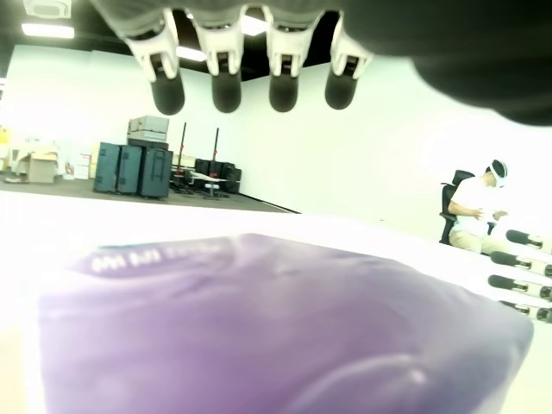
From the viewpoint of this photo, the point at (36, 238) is 0.312 meters away.
